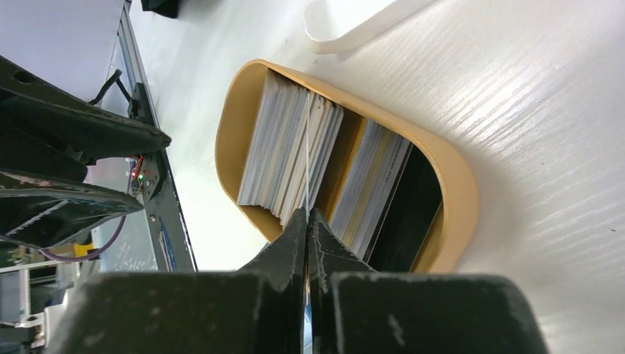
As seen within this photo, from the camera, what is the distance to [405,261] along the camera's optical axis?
169mm

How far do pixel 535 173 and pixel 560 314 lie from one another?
59mm

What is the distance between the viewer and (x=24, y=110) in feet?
0.59

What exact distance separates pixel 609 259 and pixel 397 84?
0.12 metres

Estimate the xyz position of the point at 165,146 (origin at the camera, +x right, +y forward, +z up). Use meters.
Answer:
(-0.089, 0.195, 0.019)

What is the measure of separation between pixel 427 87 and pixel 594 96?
0.232 ft

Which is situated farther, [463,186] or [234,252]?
[234,252]

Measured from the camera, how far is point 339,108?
0.583 feet

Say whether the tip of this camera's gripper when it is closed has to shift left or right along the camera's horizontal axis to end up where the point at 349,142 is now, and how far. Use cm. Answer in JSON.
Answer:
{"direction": "right", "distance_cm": 2.4}

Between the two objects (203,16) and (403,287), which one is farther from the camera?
(203,16)

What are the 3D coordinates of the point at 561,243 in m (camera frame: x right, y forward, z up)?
(0.103, 0.130, -0.027)

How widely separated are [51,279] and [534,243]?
3.92m

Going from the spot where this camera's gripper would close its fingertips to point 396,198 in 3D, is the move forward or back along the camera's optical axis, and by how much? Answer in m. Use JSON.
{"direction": "forward", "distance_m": 0.019}

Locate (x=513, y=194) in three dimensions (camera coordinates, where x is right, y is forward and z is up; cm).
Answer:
(9.2, 14.3, -0.7)

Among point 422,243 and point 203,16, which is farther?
point 203,16

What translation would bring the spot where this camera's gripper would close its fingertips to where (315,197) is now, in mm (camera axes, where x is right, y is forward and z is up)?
(4, 42, 5)

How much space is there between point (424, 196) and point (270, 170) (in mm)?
97

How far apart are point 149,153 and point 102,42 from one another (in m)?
0.37

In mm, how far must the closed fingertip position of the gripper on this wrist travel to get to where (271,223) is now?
72

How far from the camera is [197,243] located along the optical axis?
38.4cm

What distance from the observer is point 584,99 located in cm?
12.5

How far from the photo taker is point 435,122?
169mm

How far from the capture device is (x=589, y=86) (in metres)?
0.12

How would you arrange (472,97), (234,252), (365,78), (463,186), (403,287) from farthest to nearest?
(234,252), (365,78), (472,97), (463,186), (403,287)

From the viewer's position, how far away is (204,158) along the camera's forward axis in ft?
1.21

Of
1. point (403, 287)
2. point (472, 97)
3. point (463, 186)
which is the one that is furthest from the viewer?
point (472, 97)

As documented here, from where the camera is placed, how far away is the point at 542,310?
0.14m
